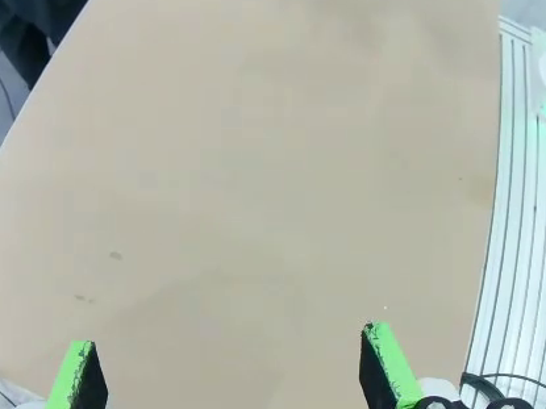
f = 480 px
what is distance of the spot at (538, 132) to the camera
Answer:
Roughly 79.3cm.
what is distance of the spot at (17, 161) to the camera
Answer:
Roughly 50.7cm.
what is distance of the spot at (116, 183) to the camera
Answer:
Roughly 51.5cm.
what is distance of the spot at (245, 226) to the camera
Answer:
Roughly 51.8cm.
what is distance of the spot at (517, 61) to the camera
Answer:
Roughly 84.2cm.
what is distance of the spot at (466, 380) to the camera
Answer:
Roughly 62.2cm.
